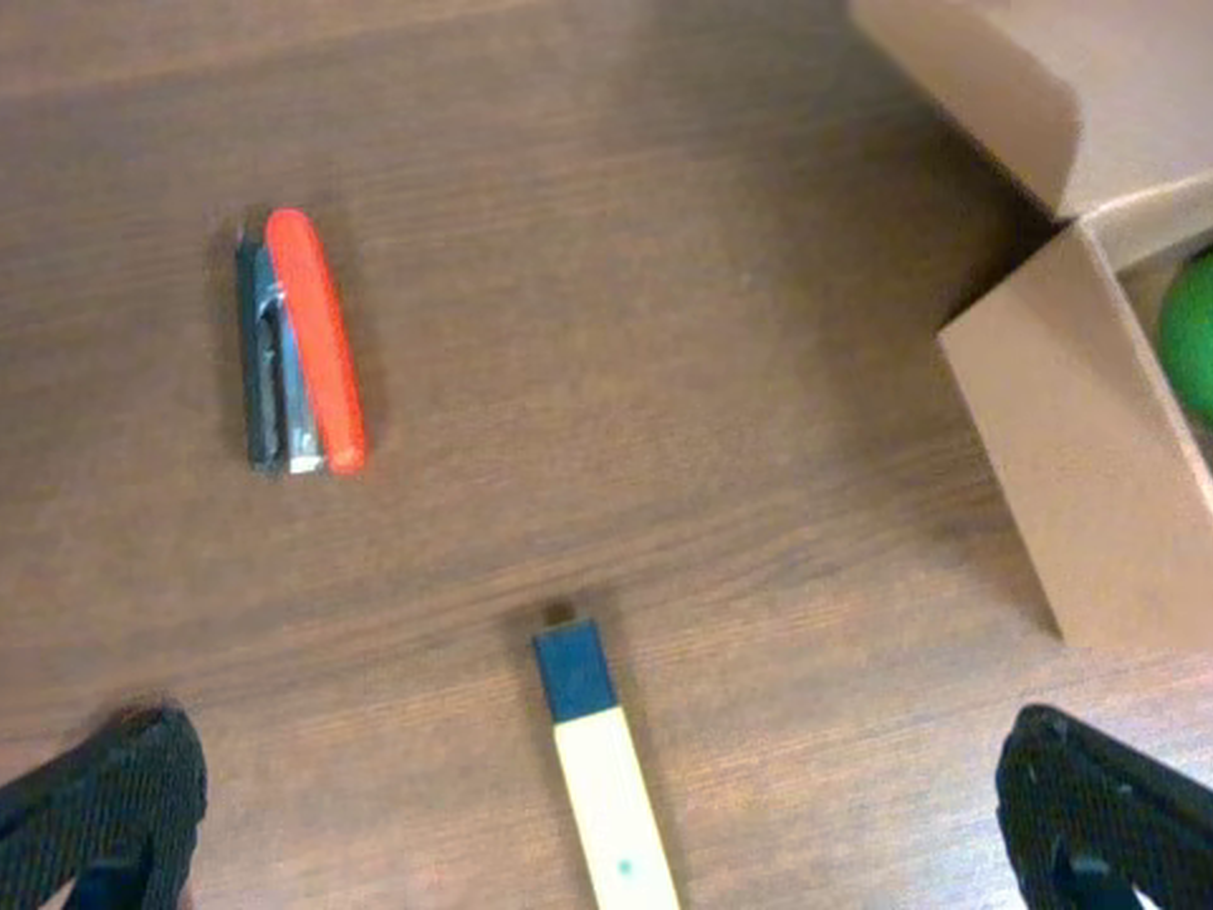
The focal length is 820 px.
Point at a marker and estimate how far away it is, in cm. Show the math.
Location: (615, 820)
Opposite edges: (567, 781), (638, 761)
Apparent span = sqrt((638 - 567)^2 + (781 - 761)^2) = 74 px
Physical span ≈ 2.6 cm
Depth = focal length * physical span / apparent span = 820 * 2.6 / 74 = 28.8 cm
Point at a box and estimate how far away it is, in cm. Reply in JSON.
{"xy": [1171, 112], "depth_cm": 25.4}
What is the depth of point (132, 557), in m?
0.316
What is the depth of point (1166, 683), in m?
0.318
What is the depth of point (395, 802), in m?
0.302
